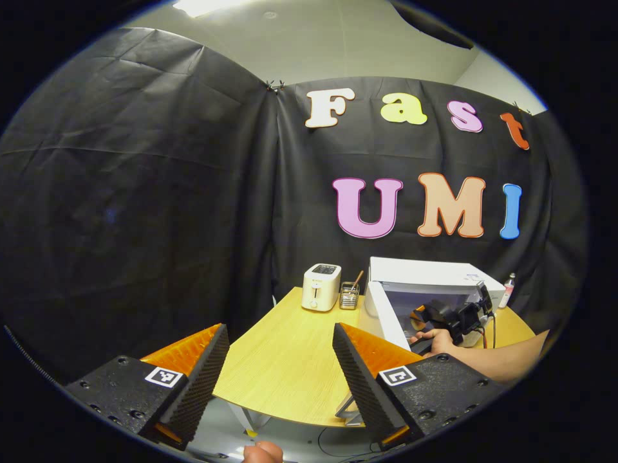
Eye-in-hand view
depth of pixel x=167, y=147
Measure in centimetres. 44.2 centimetres
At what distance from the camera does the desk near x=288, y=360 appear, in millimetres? 409 millimetres
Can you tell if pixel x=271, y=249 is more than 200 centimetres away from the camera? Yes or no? No
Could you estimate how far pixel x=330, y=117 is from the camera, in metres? 0.895 metres
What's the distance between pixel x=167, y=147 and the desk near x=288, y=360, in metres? 0.732 metres
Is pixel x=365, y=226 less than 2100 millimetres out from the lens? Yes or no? Yes
